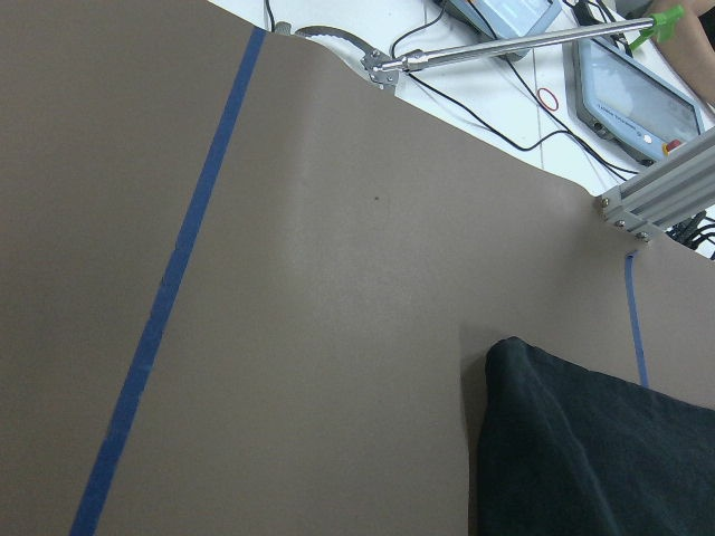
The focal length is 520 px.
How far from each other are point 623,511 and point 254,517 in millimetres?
265

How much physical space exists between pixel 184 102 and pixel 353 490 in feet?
0.885

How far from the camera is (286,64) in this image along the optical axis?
0.407m

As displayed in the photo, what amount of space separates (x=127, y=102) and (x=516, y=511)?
1.171ft

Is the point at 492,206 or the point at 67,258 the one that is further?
the point at 492,206

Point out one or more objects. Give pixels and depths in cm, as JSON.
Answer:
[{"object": "shirt", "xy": [592, 458], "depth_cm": 37.5}]

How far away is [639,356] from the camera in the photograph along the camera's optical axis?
46.4cm

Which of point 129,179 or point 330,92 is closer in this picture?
point 129,179

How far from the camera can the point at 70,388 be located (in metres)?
0.252

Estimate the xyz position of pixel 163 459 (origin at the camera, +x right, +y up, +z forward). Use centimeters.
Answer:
(-9.6, -9.4, 25.8)

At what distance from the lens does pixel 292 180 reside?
364 mm

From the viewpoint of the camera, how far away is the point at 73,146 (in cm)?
30.1

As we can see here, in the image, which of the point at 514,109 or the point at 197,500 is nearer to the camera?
the point at 197,500

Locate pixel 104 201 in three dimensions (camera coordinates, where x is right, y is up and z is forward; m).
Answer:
(-0.145, 0.040, 0.297)

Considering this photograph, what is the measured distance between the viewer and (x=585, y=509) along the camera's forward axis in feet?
1.083

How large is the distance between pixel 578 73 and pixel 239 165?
2.307 feet

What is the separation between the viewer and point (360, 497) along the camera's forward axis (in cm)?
29.6

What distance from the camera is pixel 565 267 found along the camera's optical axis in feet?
1.530
